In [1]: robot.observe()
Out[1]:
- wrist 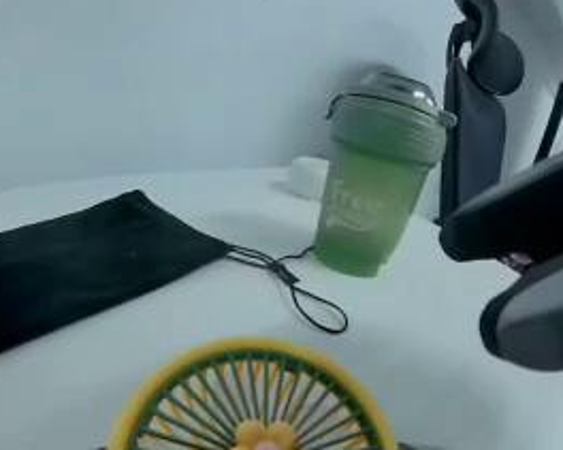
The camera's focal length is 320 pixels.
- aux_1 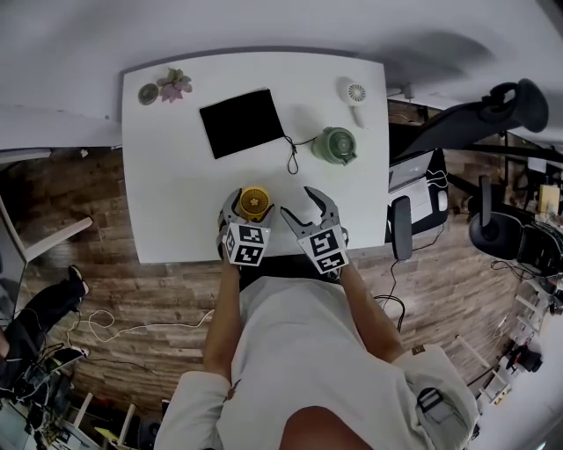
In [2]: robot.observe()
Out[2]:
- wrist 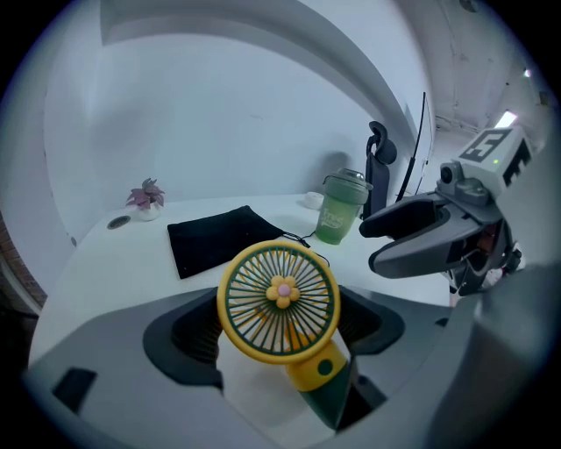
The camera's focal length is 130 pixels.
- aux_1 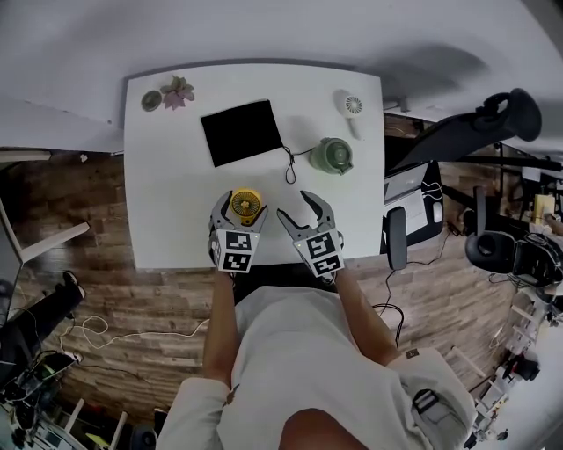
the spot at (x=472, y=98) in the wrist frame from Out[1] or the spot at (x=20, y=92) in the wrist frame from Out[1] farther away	the spot at (x=472, y=98) in the wrist frame from Out[1]
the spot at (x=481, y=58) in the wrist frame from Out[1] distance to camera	49 centimetres
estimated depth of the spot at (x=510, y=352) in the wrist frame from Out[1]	8 centimetres
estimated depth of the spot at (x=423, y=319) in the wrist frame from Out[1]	22 centimetres
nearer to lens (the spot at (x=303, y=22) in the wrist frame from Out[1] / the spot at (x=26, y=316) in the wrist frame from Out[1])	the spot at (x=26, y=316) in the wrist frame from Out[1]
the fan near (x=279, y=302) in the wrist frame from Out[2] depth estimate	8 centimetres
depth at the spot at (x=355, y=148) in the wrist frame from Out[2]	71 centimetres
